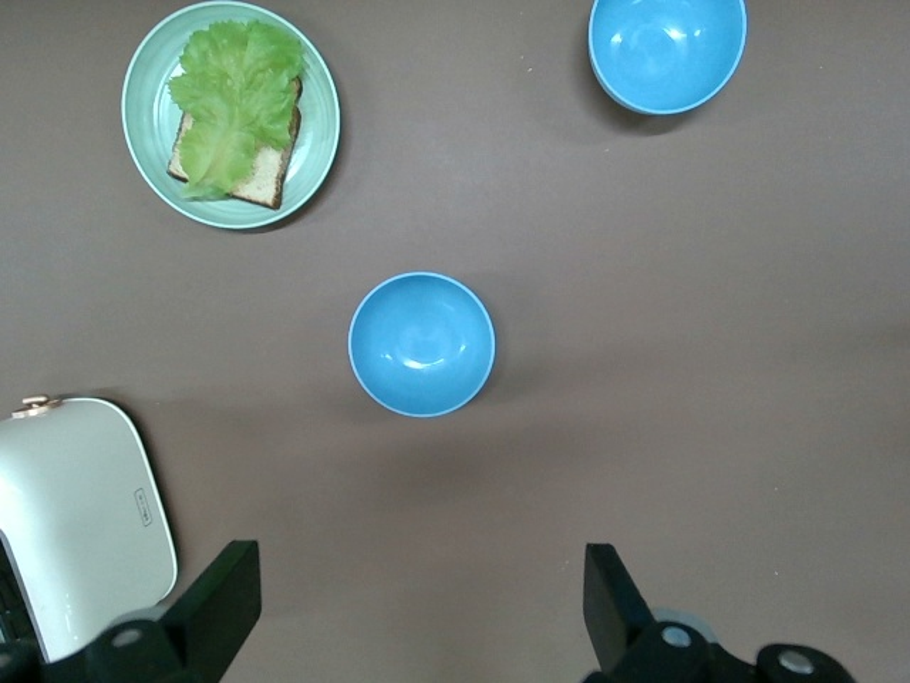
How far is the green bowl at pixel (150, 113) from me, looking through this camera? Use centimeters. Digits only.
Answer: 52.3
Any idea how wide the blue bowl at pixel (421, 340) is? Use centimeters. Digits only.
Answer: 13.7
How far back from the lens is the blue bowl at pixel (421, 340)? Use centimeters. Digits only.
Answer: 55.2
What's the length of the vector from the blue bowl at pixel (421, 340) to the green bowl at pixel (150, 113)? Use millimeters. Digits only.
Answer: 339
